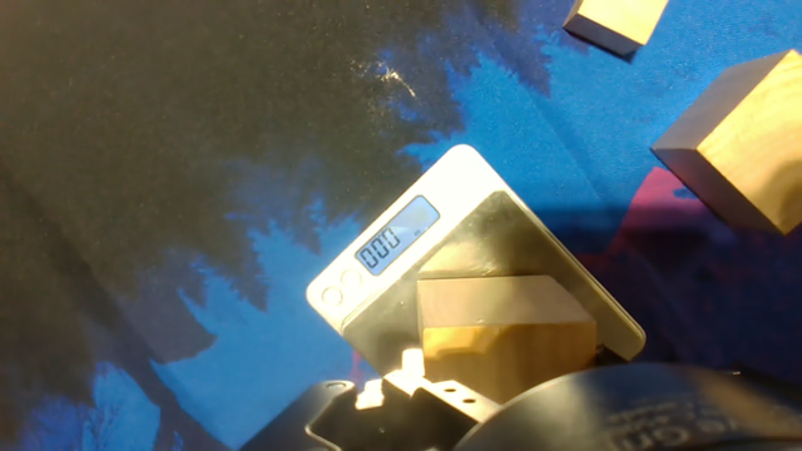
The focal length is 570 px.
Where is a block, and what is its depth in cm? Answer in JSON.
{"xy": [728, 148], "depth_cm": 21.0}
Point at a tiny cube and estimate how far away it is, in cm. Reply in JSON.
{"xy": [614, 23], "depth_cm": 22.6}
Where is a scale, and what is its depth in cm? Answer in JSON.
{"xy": [458, 229], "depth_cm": 25.8}
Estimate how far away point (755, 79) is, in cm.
21.3
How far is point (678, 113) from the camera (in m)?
0.257
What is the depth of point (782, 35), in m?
0.250
